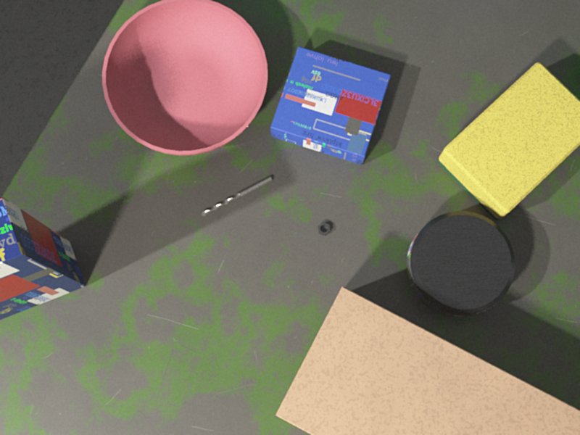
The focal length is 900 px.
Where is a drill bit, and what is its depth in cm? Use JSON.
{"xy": [238, 195], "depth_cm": 77.1}
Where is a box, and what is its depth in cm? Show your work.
Pixel: (330, 105)
Edge pixels: (283, 90), (376, 119)
Apparent span = √((376 − 283)² + (119 − 90)²) = 97 px
Actual span ≈ 8.2 cm
Distance from the camera = focal length × actual span ÷ apparent span = 900 × 8.2 ÷ 97 = 76.1 cm
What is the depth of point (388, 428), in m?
0.67
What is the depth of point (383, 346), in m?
0.68
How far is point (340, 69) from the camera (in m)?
0.77
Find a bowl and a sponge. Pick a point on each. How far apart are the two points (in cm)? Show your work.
Bowl: at (185, 76), depth ≈ 79.0 cm
Sponge: at (515, 141), depth ≈ 74.4 cm
Offset across the image ≈ 28.5 cm
Depth offset = 79.0 − 74.4 = 4.6 cm
Distance = √(offset across the image² + depth offset²) = √(28.5² + 4.6²) = 28.9 cm
